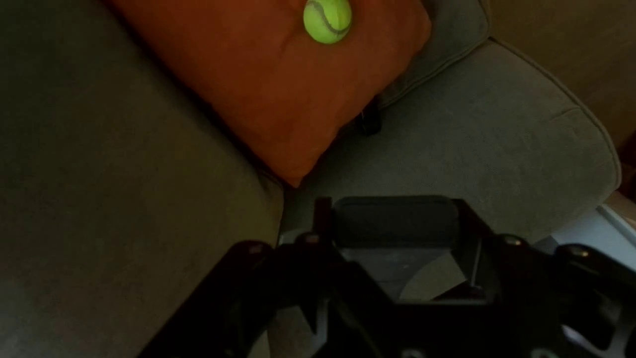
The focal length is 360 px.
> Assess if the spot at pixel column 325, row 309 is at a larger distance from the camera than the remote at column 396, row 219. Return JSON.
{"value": false}
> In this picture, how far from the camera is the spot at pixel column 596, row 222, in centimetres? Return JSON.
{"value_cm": 69.8}
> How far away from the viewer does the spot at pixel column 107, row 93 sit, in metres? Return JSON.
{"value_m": 0.418}
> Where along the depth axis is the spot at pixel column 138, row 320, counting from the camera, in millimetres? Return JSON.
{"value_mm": 373}
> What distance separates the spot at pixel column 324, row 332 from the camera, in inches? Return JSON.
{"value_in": 4.1}
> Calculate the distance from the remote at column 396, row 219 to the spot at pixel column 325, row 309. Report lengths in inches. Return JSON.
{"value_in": 2.1}
